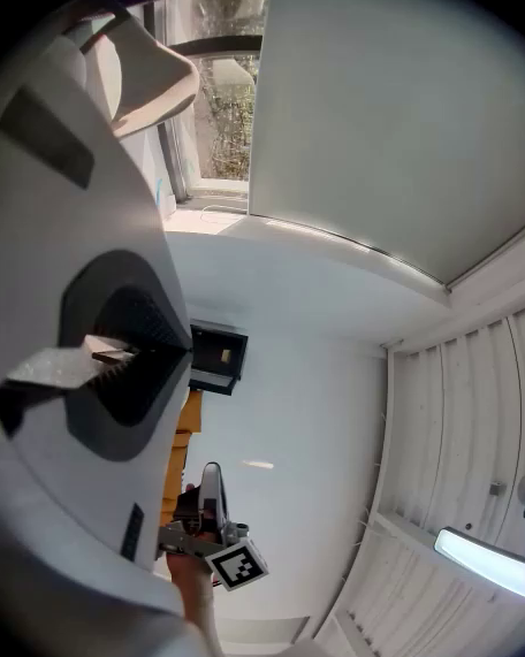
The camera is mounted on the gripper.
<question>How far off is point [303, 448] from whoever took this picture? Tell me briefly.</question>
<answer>Approximately 1.49 m.</answer>
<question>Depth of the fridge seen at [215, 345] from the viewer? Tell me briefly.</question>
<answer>Maybe 1.50 m.</answer>
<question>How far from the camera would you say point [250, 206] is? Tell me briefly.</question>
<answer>0.96 m from the camera.</answer>
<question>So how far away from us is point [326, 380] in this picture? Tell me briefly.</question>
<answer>Depth: 1.75 m.</answer>
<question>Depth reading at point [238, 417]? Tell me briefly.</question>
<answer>1.57 m or so.</answer>
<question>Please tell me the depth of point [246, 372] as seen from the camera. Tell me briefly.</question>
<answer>It's about 1.73 m away.</answer>
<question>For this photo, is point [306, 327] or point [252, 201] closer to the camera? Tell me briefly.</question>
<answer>Pretty sure it's point [252, 201].</answer>
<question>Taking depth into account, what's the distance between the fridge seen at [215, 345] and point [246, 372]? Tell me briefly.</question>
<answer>Straight line: 0.45 m.</answer>
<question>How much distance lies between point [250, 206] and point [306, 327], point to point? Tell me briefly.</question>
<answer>Close to 1.29 m.</answer>
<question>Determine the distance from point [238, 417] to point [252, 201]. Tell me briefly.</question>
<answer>Around 1.75 m, point to point.</answer>
